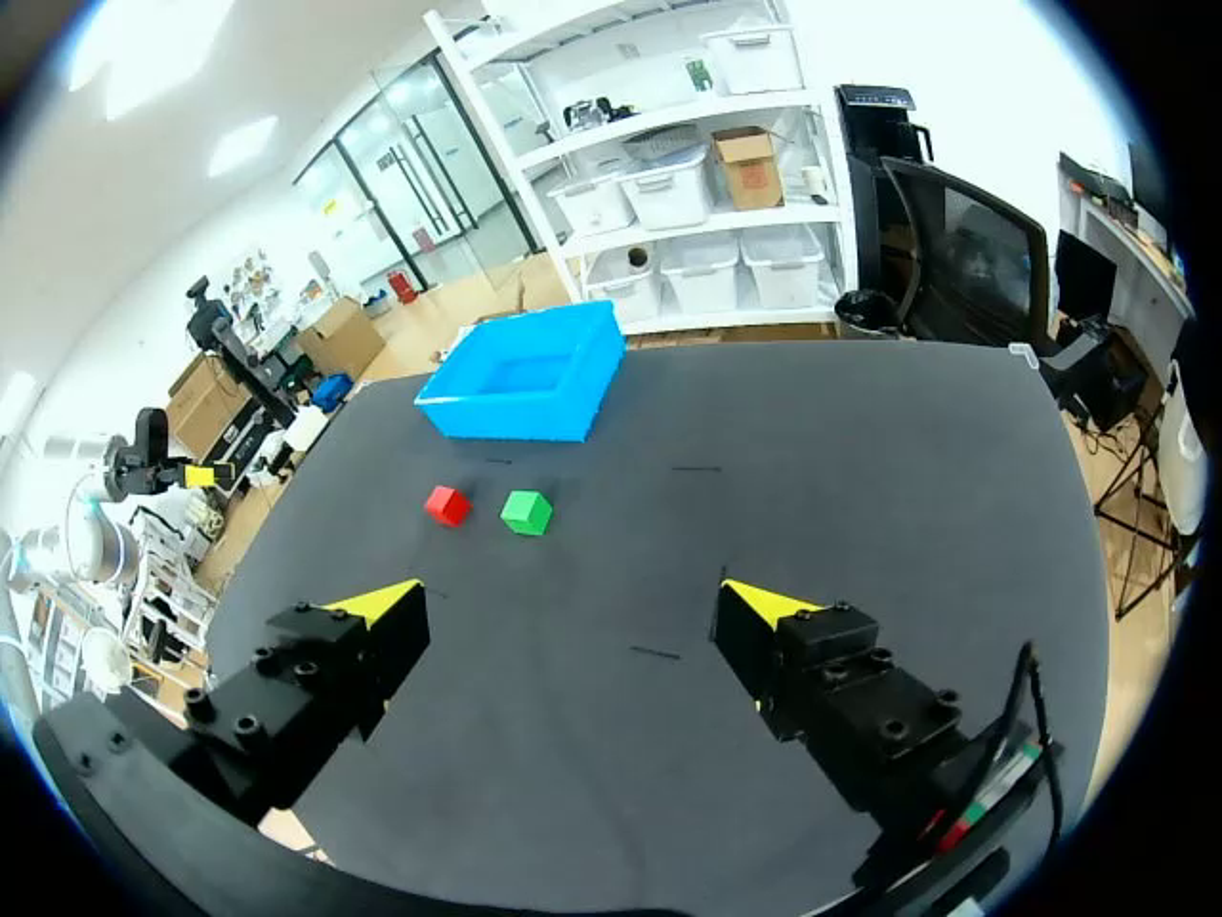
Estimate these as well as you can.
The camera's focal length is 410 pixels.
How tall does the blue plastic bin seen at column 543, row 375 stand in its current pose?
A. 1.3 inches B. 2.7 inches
B
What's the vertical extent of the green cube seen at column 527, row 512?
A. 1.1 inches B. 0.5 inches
A
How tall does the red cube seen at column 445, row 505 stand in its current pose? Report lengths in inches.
1.0 inches
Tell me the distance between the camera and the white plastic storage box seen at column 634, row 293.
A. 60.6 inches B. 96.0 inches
A
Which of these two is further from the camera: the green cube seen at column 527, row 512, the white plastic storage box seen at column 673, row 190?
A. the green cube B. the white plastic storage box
B
